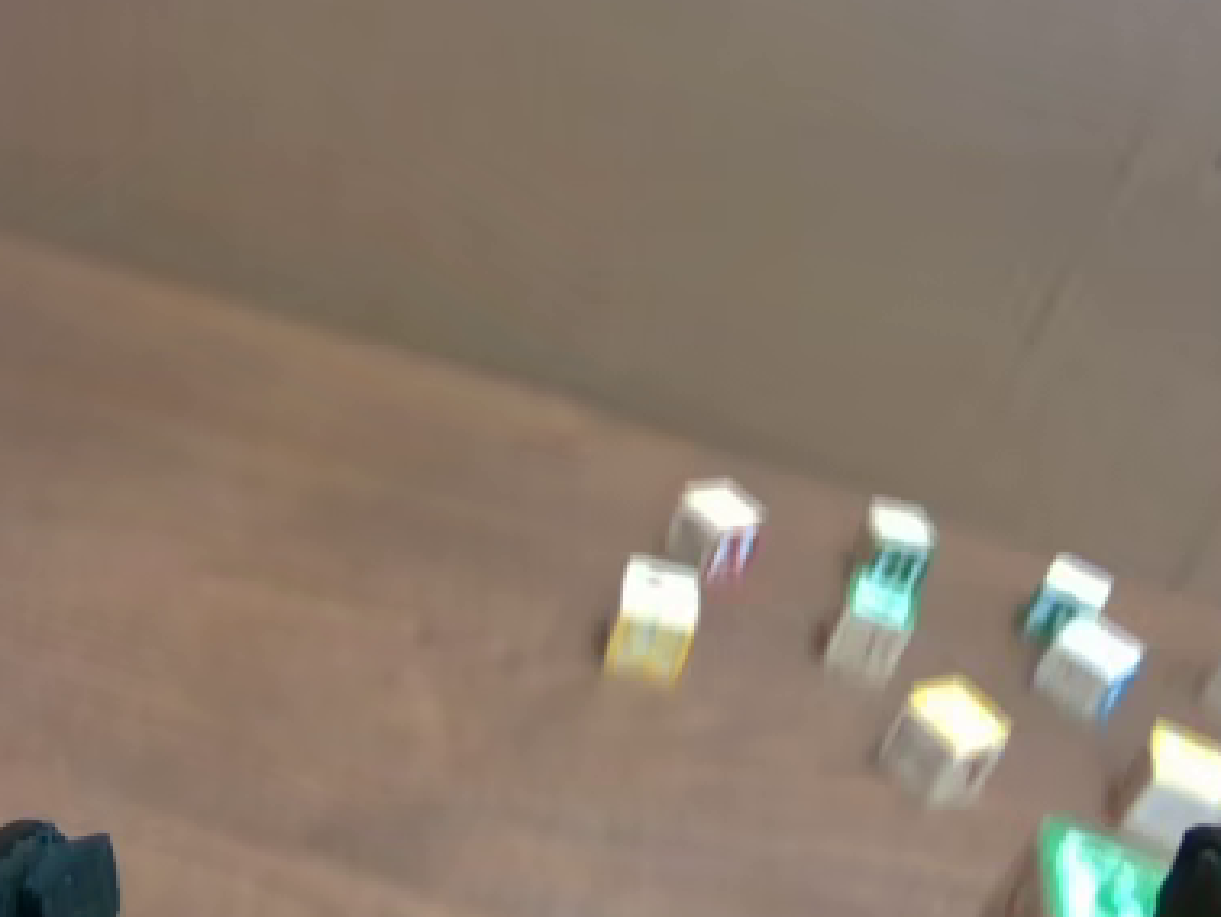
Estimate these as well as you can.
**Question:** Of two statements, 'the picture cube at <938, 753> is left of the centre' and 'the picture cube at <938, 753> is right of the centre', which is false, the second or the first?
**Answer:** the first

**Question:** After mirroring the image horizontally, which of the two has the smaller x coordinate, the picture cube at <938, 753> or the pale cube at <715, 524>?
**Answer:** the picture cube

